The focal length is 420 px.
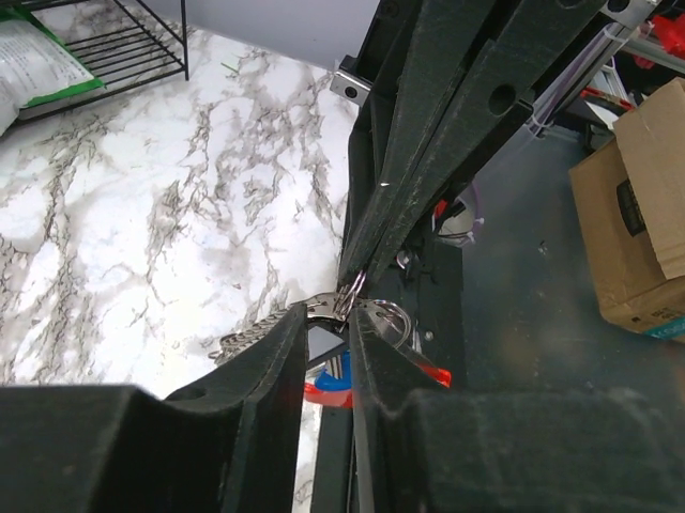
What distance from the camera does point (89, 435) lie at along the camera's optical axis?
0.032 meters

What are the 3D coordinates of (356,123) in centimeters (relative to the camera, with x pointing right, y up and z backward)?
(0.5, 6.2, -18.8)

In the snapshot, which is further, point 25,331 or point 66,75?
point 66,75

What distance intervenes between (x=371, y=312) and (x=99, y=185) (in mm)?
427

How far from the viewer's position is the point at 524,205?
64.9 centimetres

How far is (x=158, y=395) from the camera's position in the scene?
0.376 metres

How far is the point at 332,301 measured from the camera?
0.158m

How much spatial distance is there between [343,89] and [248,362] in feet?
0.466

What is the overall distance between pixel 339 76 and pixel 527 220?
0.528 metres

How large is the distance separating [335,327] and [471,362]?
37.0 cm

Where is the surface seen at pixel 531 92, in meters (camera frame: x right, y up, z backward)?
(0.073, 0.066, -0.162)

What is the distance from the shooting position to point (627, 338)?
22.50 inches

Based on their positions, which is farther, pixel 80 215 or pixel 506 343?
pixel 506 343

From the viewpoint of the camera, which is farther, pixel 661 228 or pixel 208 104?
pixel 208 104

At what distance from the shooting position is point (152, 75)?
1.846 ft

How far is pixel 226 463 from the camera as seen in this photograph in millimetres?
54

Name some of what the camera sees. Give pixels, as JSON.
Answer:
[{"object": "blue tag", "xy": [339, 372]}]

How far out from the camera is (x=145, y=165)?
49.2 cm
